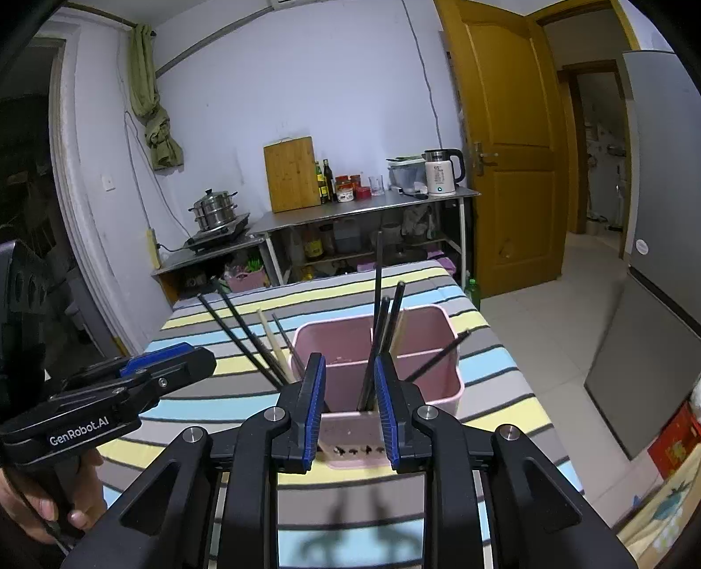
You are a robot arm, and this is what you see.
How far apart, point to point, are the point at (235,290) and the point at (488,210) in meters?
1.45 metres
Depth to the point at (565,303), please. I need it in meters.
1.39 metres
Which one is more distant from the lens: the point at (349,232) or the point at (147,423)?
the point at (349,232)
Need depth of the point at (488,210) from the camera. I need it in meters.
1.36 metres
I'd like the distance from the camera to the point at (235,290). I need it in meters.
1.34 metres
